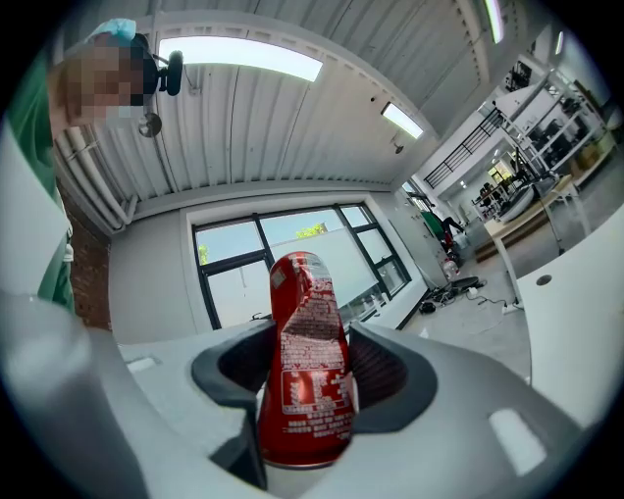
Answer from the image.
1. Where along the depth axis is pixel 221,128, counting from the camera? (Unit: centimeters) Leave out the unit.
114.2
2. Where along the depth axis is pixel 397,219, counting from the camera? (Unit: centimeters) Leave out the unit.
284.0
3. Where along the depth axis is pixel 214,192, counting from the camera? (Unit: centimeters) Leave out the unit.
167.9
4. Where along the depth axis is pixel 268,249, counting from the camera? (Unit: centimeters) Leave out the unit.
200.8
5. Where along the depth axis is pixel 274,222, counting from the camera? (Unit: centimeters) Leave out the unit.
235.5
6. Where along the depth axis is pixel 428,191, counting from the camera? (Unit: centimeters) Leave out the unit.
630.1
